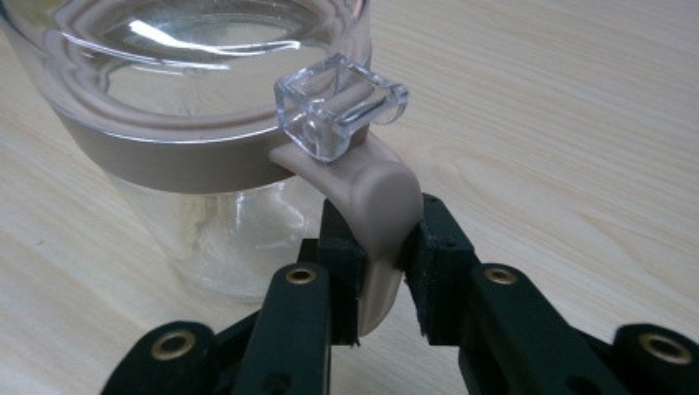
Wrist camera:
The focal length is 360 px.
Tell me the distance from the viewpoint to the surface at (607,201). (in mm)
Answer:
190 mm
Need depth of the surface at (351,310) from the camera. (in mm)
Answer:
74 mm
Which object, the surface at (607,137) or the surface at (520,267), has more distance to the camera?
Answer:
the surface at (607,137)
Quick check: how far is the surface at (61,328) from the surface at (351,310) in mm?
Answer:
126 mm
Say whether the surface at (61,328) sits closer to the lens than the surface at (437,226) does.
Answer:
no
Distance of the surface at (23,290) from the lens in mm?
Answer:
140 mm
How far apart are the surface at (607,137) and the surface at (520,267) in real space, point to point in mm?
Answer:
122 mm
